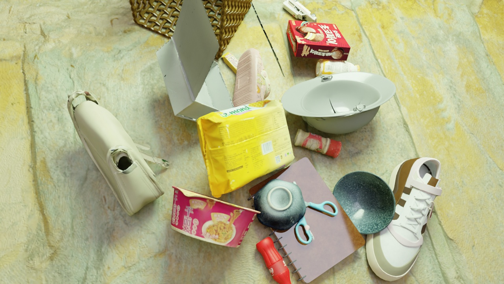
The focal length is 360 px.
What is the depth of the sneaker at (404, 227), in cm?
77.4
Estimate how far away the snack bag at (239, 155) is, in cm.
73.6
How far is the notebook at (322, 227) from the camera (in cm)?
78.0
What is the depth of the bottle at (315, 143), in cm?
85.7
